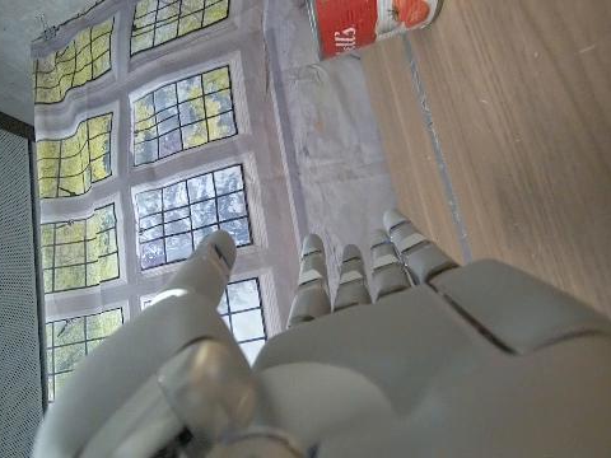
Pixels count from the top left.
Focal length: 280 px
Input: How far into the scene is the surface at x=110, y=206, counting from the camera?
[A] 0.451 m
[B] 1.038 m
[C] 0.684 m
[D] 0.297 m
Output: [C]
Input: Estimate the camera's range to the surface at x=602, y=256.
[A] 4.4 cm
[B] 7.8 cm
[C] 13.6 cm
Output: [C]
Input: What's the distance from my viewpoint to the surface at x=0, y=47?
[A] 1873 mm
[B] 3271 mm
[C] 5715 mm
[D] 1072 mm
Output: [D]
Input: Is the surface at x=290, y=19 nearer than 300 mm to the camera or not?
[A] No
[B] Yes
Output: [A]
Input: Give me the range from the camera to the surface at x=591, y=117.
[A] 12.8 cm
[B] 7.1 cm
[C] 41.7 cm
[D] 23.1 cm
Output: [A]
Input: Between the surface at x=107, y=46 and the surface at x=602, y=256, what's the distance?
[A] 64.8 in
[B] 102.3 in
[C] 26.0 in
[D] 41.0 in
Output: [D]
